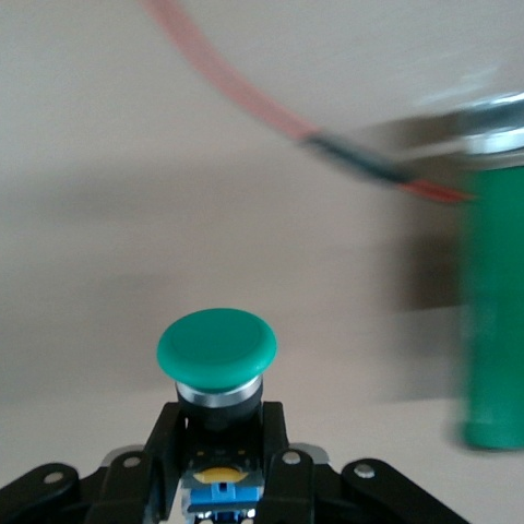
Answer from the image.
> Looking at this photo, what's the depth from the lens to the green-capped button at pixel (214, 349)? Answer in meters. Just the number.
0.129
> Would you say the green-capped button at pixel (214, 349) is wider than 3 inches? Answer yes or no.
no
